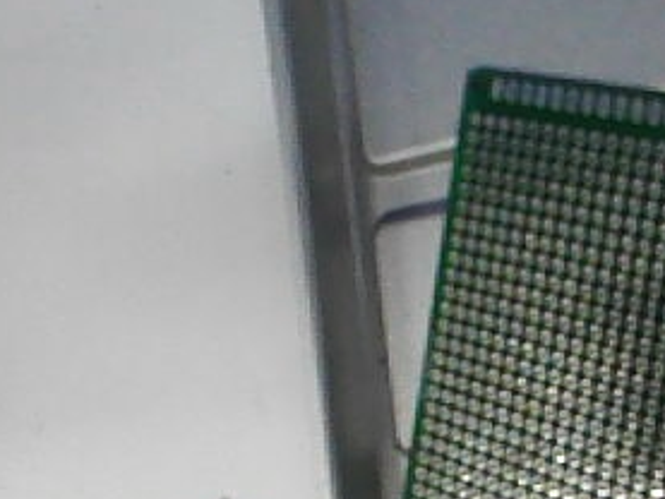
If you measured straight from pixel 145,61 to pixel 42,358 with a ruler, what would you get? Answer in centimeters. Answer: About 6.5 centimeters.
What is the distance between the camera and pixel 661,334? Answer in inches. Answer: About 5.8 inches.
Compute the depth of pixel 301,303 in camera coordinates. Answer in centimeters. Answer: About 18.8 centimeters.
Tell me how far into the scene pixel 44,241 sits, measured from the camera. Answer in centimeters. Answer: About 24.7 centimeters.
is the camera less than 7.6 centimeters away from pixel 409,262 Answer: No.
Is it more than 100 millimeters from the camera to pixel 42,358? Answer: Yes.
